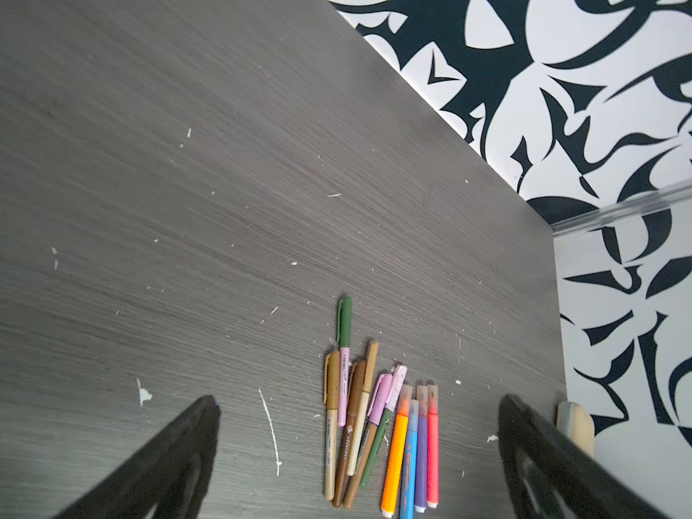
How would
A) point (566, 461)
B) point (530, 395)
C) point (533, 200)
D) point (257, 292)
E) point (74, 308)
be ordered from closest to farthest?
point (566, 461) < point (74, 308) < point (257, 292) < point (530, 395) < point (533, 200)

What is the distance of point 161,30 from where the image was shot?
33.0 cm

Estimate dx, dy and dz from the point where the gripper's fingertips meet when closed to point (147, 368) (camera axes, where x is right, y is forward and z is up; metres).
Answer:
(-0.173, 0.164, -0.040)

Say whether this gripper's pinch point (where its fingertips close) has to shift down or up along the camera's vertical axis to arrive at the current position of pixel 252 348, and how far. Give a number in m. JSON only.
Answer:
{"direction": "down", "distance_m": 0.038}

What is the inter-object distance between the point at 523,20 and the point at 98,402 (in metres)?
0.753

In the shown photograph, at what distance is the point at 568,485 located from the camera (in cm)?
6.4

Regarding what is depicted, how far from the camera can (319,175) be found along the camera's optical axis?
40.9 centimetres

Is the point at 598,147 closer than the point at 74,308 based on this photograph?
No

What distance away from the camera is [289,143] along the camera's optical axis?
0.392 meters

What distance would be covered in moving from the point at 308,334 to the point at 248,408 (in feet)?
0.302

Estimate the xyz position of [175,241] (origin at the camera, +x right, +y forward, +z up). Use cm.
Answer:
(-16.8, 29.2, 1.8)

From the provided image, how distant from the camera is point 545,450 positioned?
72 mm

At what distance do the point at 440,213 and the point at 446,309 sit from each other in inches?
6.71

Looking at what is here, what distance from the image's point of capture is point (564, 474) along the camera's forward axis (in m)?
0.066

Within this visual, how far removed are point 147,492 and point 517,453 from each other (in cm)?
9.5

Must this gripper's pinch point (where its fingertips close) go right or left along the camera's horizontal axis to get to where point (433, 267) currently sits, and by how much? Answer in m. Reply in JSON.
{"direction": "right", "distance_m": 0.151}

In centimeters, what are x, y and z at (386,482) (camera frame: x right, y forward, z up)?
(4.9, 35.4, -24.6)

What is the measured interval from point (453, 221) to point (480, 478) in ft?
1.304

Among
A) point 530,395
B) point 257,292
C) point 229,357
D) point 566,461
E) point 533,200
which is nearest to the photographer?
point 566,461

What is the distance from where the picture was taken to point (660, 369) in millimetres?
590

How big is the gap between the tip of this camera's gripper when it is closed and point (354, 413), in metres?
0.275

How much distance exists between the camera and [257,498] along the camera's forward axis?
283mm

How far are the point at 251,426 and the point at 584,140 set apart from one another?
83.1cm

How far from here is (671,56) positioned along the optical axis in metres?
0.470

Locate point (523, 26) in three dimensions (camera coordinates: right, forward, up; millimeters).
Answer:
(318, 493, 392)

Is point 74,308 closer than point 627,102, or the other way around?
point 74,308

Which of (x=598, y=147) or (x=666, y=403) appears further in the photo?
(x=598, y=147)
